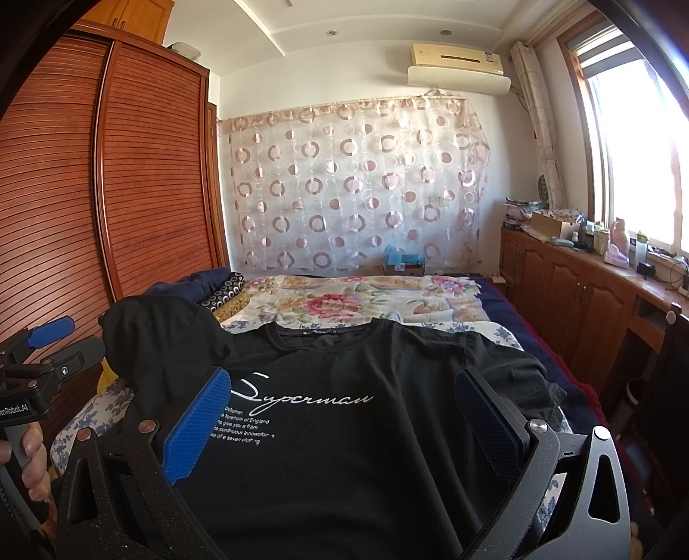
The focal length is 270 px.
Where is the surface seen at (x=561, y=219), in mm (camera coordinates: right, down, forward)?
(1356, -482, 1219)

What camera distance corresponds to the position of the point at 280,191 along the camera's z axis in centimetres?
204.8

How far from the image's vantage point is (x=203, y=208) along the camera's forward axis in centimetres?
121.6

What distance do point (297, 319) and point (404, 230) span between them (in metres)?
1.308

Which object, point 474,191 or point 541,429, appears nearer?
point 541,429

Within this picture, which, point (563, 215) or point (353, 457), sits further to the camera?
point (563, 215)

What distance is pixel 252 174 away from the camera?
2018 mm

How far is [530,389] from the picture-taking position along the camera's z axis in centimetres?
25.3

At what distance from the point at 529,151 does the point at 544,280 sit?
117.1 cm

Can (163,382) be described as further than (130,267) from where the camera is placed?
No

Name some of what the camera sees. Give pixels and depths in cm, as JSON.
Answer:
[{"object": "bed", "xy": [366, 297], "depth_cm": 129.4}]

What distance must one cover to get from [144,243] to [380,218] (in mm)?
1660

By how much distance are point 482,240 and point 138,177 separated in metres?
2.259

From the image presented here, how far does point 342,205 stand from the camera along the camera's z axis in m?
2.034

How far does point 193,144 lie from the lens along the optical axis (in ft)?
3.417

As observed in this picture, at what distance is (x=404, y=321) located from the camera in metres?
1.053

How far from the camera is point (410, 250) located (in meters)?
2.076

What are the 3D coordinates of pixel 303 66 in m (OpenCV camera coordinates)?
(-0.328, -1.959, 1.653)
